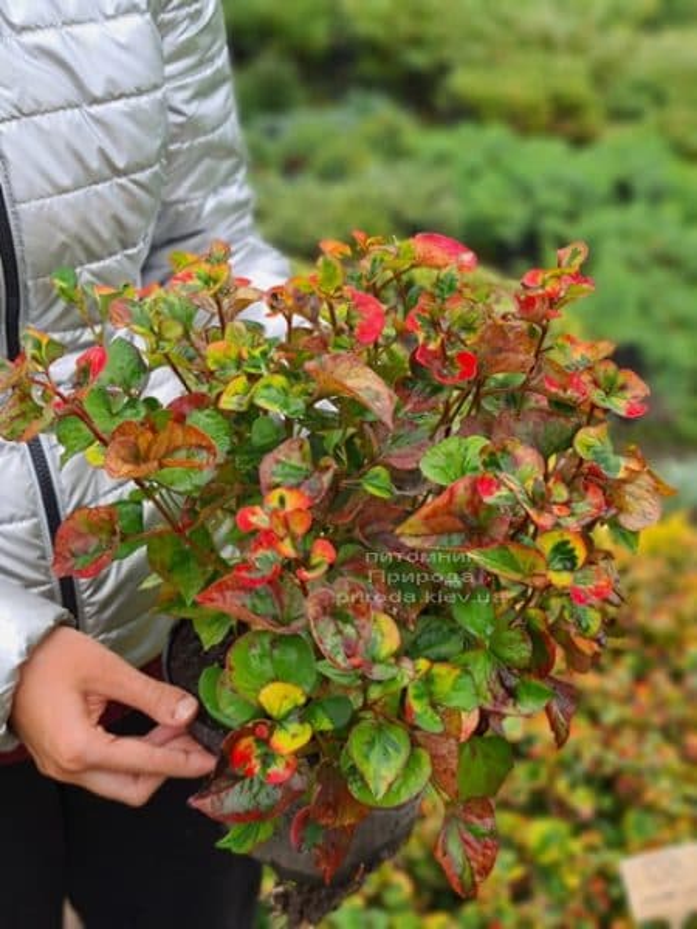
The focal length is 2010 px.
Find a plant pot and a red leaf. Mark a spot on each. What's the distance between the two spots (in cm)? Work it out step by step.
Plant pot: at (281, 847), depth ≈ 116.0 cm
Red leaf: at (456, 519), depth ≈ 103.3 cm
Difference across the image ≈ 21.5 cm
Depth difference = 116.0 − 103.3 = 12.7 cm
Distance = √(difference across the image² + depth difference²) = √(21.5² + 12.7²) = 25.0 cm
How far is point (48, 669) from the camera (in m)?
1.128
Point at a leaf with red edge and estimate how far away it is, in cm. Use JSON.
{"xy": [247, 798], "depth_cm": 105.7}
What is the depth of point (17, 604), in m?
1.133
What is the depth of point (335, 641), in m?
1.005
